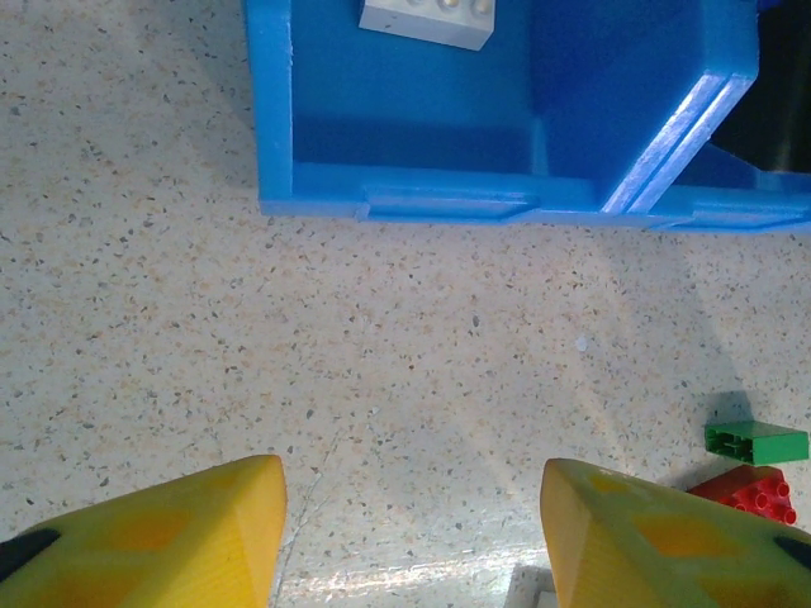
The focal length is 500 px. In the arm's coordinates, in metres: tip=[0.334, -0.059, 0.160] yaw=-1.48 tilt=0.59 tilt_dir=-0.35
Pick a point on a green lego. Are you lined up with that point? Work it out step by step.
Green lego: pixel (758, 443)
Going straight down, the gripper lands at: (327, 391)
Offset right in the picture ≈ 0.225 m
Offset up in the picture ≈ -0.030 m
Picture right, in the arm's axes = (cos(yaw), sin(yaw)) = (cos(-1.48), sin(-1.48)) = (0.091, -0.996)
Picture up, in the arm's axes = (-sin(yaw), cos(yaw)) = (0.996, 0.091)
Move = offset right × picture right + offset up × picture up = 0.225 × (0.091, -0.996) + (-0.030) × (0.996, 0.091) = (-0.009, -0.227) m
Goal = tip + move = (0.334, -0.059) + (-0.009, -0.227) = (0.325, -0.286) m
Length of the move = √((-0.009)² + (-0.227)²) = 0.227 m
Lined up (within 0.02 m)? 0.227 ≥ 0.02, so no
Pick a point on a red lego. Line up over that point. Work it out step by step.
Red lego: pixel (758, 490)
Going straight down, the gripper lands at: (327, 391)
Offset right in the picture ≈ 0.238 m
Offset up in the picture ≈ -0.059 m
Picture right, in the arm's axes = (cos(yaw), sin(yaw)) = (cos(-1.48), sin(-1.48)) = (0.091, -0.996)
Picture up, in the arm's axes = (-sin(yaw), cos(yaw)) = (0.996, 0.091)
Move = offset right × picture right + offset up × picture up = 0.238 × (0.091, -0.996) + (-0.059) × (0.996, 0.091) = (-0.037, -0.242) m
Goal = tip + move = (0.334, -0.059) + (-0.037, -0.242) = (0.297, -0.301) m
Length of the move = √((-0.037)² + (-0.242)²) = 0.245 m
Already lined up (within 0.02 m)? 0.245 ≥ 0.02, so no
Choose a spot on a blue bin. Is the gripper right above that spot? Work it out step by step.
Blue bin: pixel (581, 119)
Going straight down, the gripper lands at: (327, 391)
Offset right in the picture ≈ 0.110 m
Offset up in the picture ≈ 0.128 m
Picture right, in the arm's axes = (cos(yaw), sin(yaw)) = (cos(-1.48), sin(-1.48)) = (0.091, -0.996)
Picture up, in the arm's axes = (-sin(yaw), cos(yaw)) = (0.996, 0.091)
Move = offset right × picture right + offset up × picture up = 0.110 × (0.091, -0.996) + 0.128 × (0.996, 0.091) = (0.137, -0.098) m
Goal = tip + move = (0.334, -0.059) + (0.137, -0.098) = (0.471, -0.157) m
Length of the move = √(0.137² + (-0.098)²) = 0.168 m
Lined up (within 0.02 m)? 0.168 ≥ 0.02, so no
